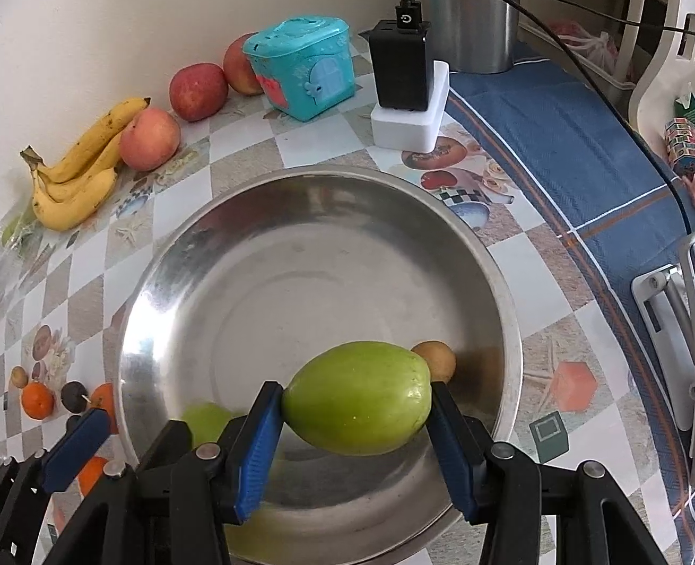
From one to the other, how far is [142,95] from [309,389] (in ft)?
1.549

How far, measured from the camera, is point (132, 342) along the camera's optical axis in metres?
0.179

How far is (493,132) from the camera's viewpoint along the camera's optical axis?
239 millimetres

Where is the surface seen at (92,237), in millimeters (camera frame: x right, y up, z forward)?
(-287, 57, 282)

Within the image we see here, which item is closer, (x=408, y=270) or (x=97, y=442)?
(x=97, y=442)

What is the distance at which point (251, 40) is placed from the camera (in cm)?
22.9

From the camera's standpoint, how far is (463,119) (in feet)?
0.824

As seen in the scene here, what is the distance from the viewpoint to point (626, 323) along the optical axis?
5.95 inches

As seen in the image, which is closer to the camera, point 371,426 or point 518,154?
point 371,426

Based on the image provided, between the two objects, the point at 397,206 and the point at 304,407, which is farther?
the point at 397,206

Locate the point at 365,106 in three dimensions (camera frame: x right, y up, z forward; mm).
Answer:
(17, 169, 280)

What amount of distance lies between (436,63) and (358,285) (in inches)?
8.99

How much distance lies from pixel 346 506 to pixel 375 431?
89mm

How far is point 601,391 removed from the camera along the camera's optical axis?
0.455 feet

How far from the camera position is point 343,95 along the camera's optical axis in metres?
0.281

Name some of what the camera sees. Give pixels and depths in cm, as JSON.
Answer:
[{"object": "small brown fruit", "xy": [436, 356], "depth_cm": 14.6}]

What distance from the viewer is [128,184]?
31.2cm

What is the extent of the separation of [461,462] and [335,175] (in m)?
0.175
